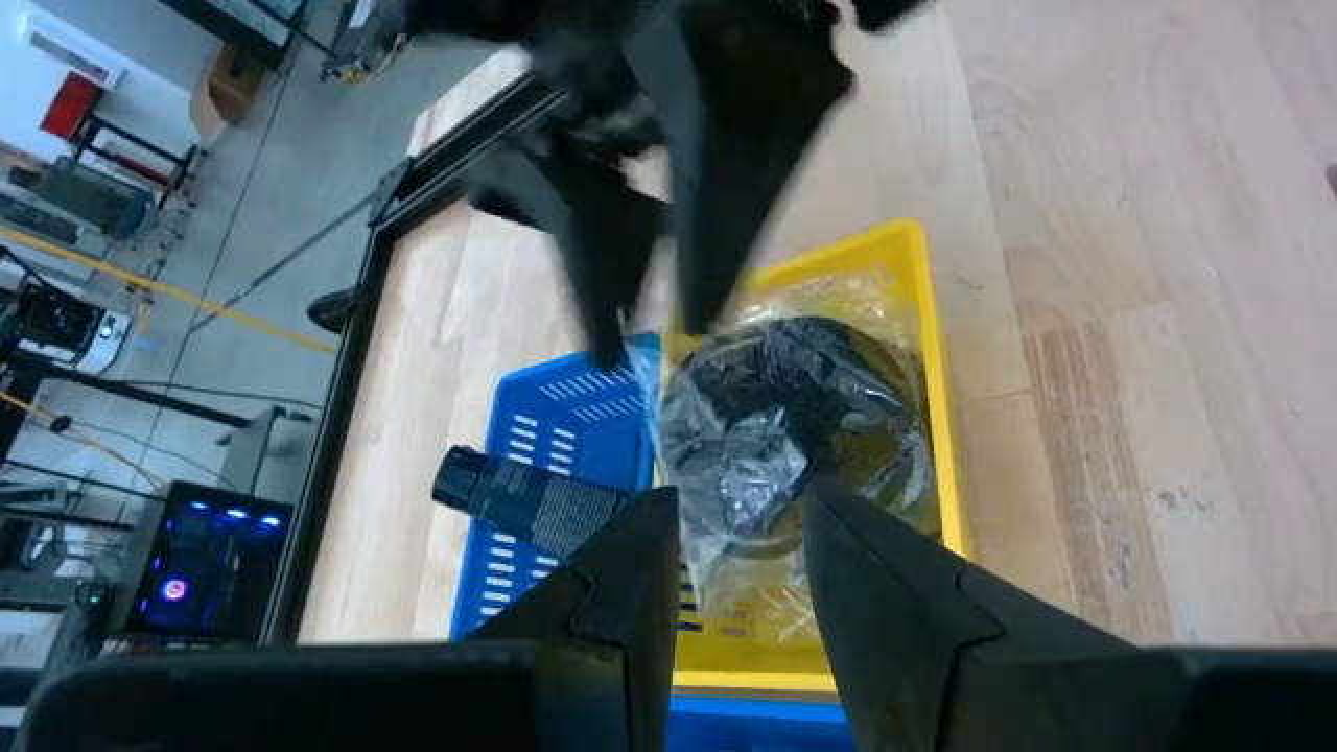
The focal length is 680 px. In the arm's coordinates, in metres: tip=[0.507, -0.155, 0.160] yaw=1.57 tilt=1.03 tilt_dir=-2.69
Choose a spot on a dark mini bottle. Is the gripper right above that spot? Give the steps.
Dark mini bottle: pixel (506, 491)
Spot straight below the gripper: (993, 641)
Gap right in the picture ≈ -0.181 m
Gap up in the picture ≈ 0.075 m
Picture right, in the arm's axes = (cos(yaw), sin(yaw)) = (cos(1.57), sin(1.57)) = (0.001, 1.000)
Picture up, in the arm's axes = (-sin(yaw), cos(yaw)) = (-1.000, 0.001)
Move = gap right × picture right + gap up × picture up = -0.181 × (0.001, 1.000) + 0.075 × (-1.000, 0.001) = (-0.075, -0.181) m
Goal = tip + move = (0.507, -0.155) + (-0.075, -0.181) = (0.432, -0.336) m
Distance to move = √((-0.075)² + (-0.181)²) = 0.196 m
Lined up (within 0.02 m)? 0.196 ≥ 0.02, so no
